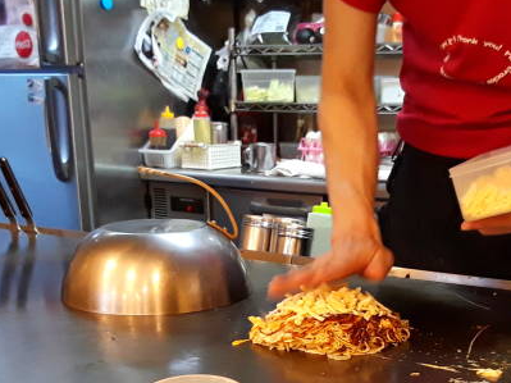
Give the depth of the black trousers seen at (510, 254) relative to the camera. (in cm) 157.1
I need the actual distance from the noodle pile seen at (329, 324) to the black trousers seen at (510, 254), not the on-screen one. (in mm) 393
